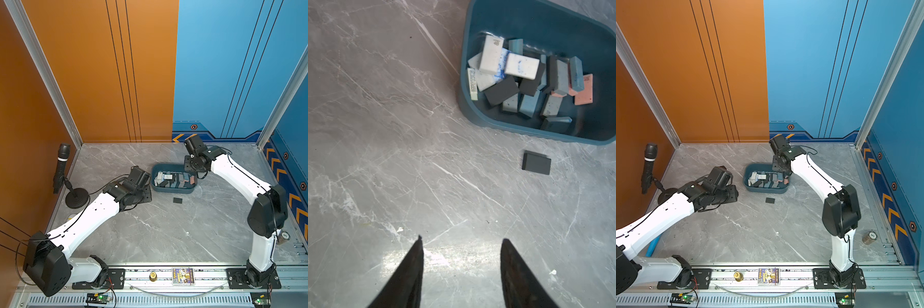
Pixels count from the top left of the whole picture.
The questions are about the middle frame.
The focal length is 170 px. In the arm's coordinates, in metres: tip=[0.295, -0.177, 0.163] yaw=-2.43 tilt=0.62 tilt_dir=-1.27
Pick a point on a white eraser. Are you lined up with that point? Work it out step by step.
White eraser: pixel (491, 54)
Going straight down, the gripper lands at: (434, 201)
Offset right in the image ≈ 0.071 m
Offset up in the image ≈ 0.185 m
Image right, in the arm's axes = (cos(yaw), sin(yaw)) = (cos(-2.43), sin(-2.43)) = (-0.757, -0.653)
Image up, in the arm's axes = (-sin(yaw), cos(yaw)) = (0.653, -0.757)
Move = offset right · image right + offset up · image up = 0.071 · (-0.757, -0.653) + 0.185 · (0.653, -0.757) = (0.067, -0.186) m
New position = tip + move = (0.295, -0.177) + (0.067, -0.186) = (0.362, -0.363) m
Length of the move = √(0.067² + (-0.186)²) = 0.198 m
Lined up (within 0.02 m)? 0.198 ≥ 0.02, so no
